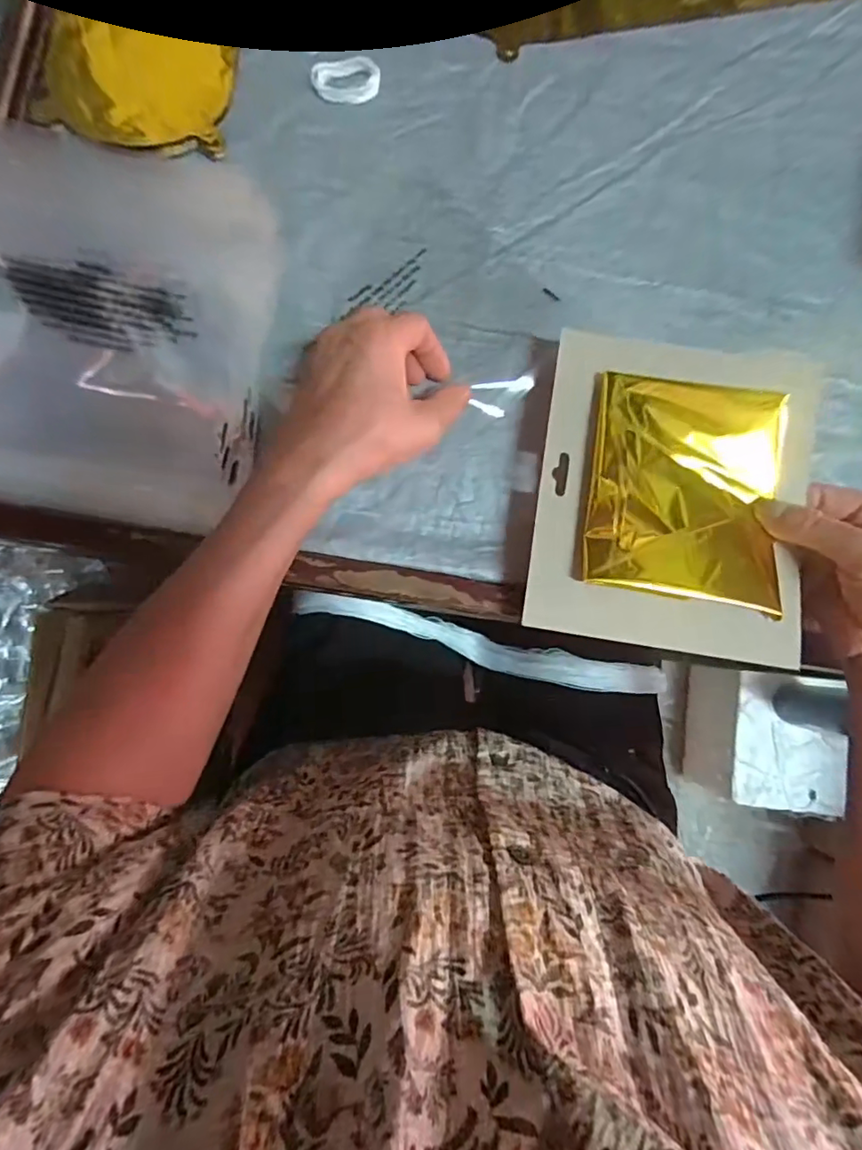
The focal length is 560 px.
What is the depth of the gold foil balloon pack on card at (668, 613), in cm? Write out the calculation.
Edge pixels: (694, 349), (659, 651)
Physical span ≈ 18.6 cm
Apparent span = √((694 - 659)² + (651 - 349)²) = 304 px
Depth = focal length × physical span / apparent span = 560 × 18.6 / 304 = 34.3 cm
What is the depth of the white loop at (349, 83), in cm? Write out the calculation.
Edge pixels: (309, 78), (381, 78)
Physical span ≈ 5.2 cm
Apparent span = 381 - 309 = 72 px
Depth = focal length × physical span / apparent span = 560 × 5.2 / 72 = 40.4 cm
